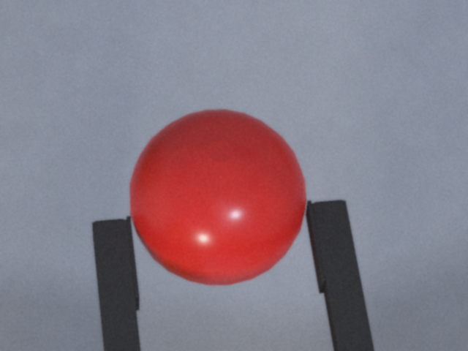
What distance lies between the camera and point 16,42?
159.1 cm

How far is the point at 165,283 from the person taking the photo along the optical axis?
1552mm

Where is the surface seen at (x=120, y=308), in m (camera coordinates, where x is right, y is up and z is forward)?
(-0.043, -0.051, 0.683)

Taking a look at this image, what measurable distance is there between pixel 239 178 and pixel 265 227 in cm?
2.2

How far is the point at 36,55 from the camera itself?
5.213 ft

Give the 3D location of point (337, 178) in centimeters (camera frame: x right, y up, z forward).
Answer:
(9.0, -0.3, 156.9)

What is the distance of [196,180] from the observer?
0.681 m

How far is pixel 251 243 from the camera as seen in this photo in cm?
68.5

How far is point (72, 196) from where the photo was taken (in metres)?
1.566

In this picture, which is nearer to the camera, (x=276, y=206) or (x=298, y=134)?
(x=276, y=206)

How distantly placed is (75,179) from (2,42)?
14.0cm

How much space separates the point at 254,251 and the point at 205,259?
0.019 meters

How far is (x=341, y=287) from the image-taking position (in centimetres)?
69.1

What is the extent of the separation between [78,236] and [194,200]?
2.918 feet

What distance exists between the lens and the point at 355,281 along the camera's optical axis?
0.693 m

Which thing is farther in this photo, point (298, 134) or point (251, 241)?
point (298, 134)

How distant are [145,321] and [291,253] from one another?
139mm

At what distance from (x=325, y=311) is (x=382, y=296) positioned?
0.051 meters

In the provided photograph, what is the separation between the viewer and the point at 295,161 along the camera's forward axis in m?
0.703

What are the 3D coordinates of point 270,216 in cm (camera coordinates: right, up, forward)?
(1.4, -1.5, 68.5)
